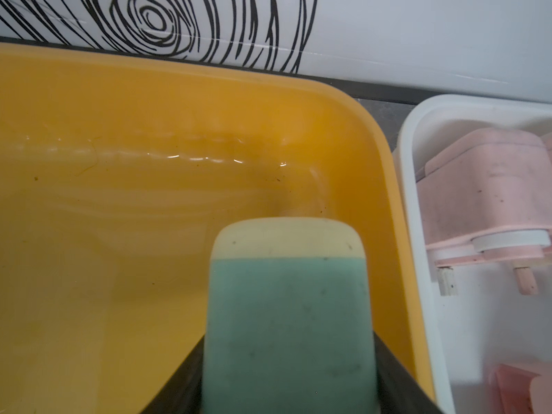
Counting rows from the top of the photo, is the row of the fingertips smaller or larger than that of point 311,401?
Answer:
smaller
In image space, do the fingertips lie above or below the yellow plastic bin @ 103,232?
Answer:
below
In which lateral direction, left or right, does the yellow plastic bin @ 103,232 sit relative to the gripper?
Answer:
left
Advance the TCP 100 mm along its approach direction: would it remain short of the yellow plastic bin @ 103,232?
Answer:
no
